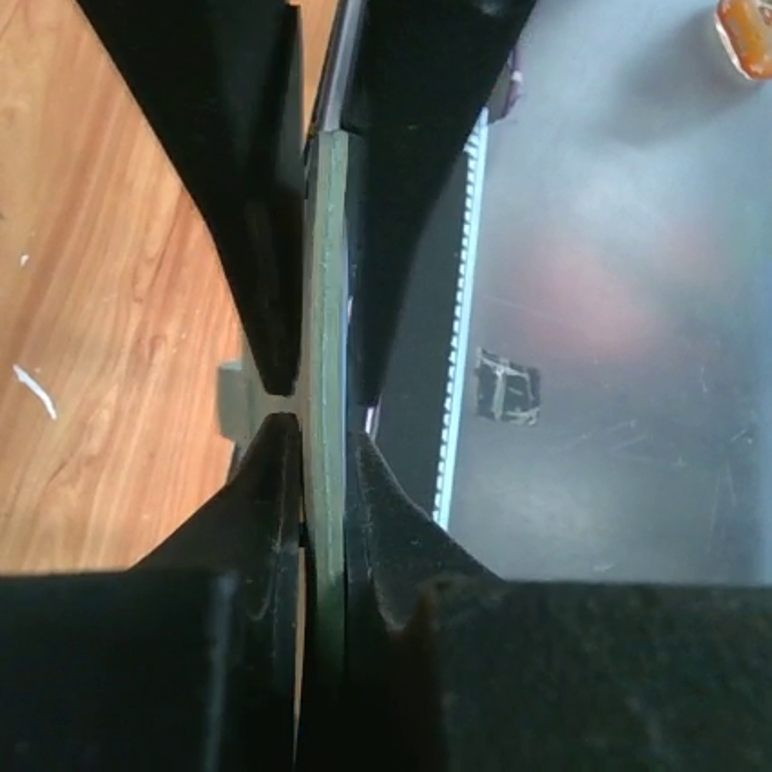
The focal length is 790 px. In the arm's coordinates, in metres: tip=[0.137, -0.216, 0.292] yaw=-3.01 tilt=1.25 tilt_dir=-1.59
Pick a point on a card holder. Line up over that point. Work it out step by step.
Card holder: pixel (327, 319)
Spot straight below the gripper: (97, 547)
Offset right in the picture ≈ -0.023 m, ignoring height (the point only appears right of the landing spot because of the viewpoint)
Offset up in the picture ≈ 0.004 m
Picture right, in the arm's axes = (cos(yaw), sin(yaw)) = (cos(-3.01), sin(-3.01)) = (-0.991, -0.131)
Picture up, in the arm's axes = (-sin(yaw), cos(yaw)) = (0.131, -0.991)
Move = offset right × picture right + offset up × picture up = -0.023 × (-0.991, -0.131) + 0.004 × (0.131, -0.991) = (0.023, -0.001) m
Goal = tip + move = (0.137, -0.216) + (0.023, -0.001) = (0.160, -0.217) m
Length of the move = √(0.023² + (-0.001)²) = 0.023 m
Already lined up (within 0.02 m)? 0.023 ≥ 0.02, so no
